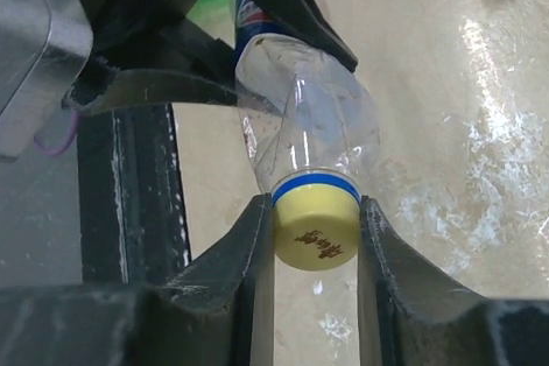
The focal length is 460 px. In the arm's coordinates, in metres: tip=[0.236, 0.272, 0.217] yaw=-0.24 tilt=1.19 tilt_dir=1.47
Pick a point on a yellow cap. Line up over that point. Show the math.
Yellow cap: pixel (317, 215)
Spot straight below the gripper: (318, 207)
Error right in the image ≈ 0.005 m
Error up in the image ≈ -0.005 m
Image right, in the arm's axes = (cos(yaw), sin(yaw)) = (cos(-0.24), sin(-0.24)) = (0.971, -0.238)
Image up, in the arm's axes = (-sin(yaw), cos(yaw)) = (0.238, 0.971)
Move = error right × image right + error up × image up = 0.005 × (0.971, -0.238) + (-0.005) × (0.238, 0.971) = (0.004, -0.006) m
Goal = tip + move = (0.236, 0.272) + (0.004, -0.006) = (0.240, 0.266) m
Length of the move = √(0.004² + (-0.006)²) = 0.007 m
Lined up to begin with (within 0.02 m)? 0.007 < 0.02, so yes
